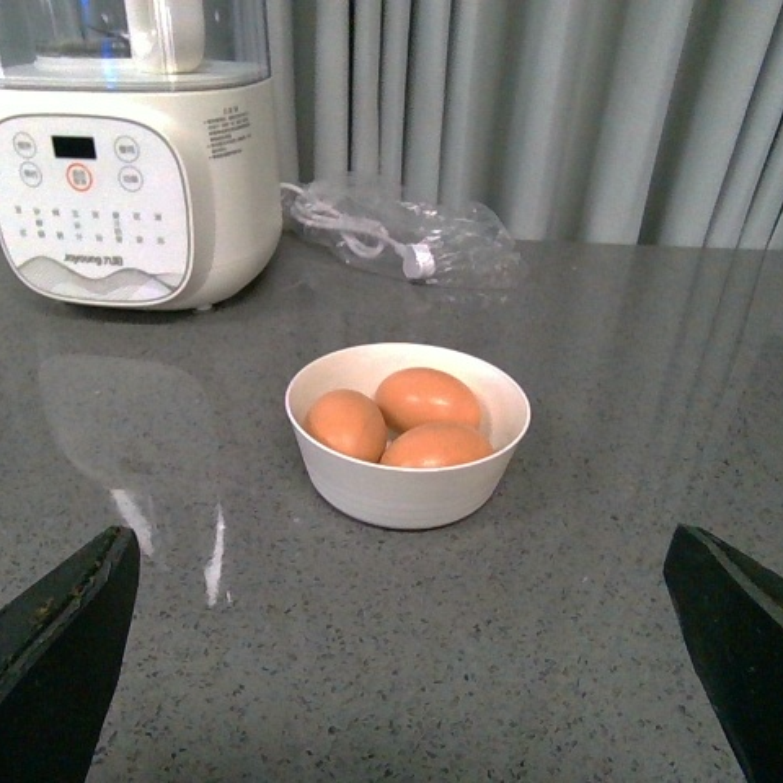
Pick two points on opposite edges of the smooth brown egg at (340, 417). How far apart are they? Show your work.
Physical size ≈ 4.0 cm
Edge pixels: (313, 404), (385, 440)
Apparent size = √((385 - 313)² + (440 - 404)²) = 80 px
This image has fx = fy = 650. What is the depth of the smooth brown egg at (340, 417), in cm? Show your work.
Depth = focal length · physical size / apparent size = 650 · 4.0 / 80 = 32.5 cm
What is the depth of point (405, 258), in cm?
59.4
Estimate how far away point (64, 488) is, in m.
0.331
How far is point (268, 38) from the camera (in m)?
0.563
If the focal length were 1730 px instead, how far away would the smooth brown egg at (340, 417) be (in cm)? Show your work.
Depth = focal length · physical size / apparent size = 1730 · 4.0 / 80 = 86.5 cm
